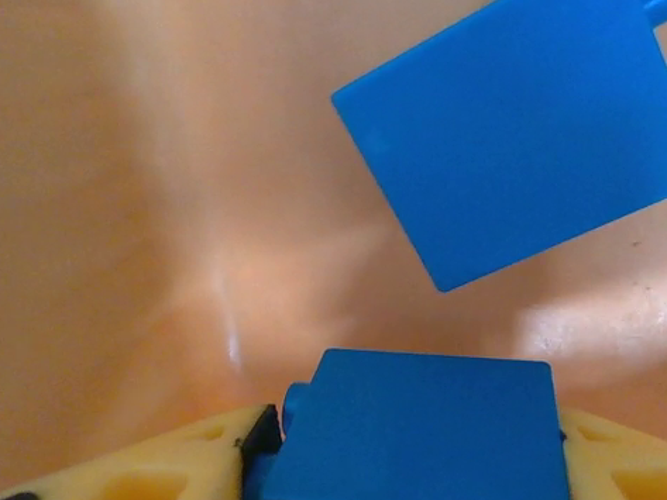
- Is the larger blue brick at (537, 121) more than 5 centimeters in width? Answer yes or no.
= no
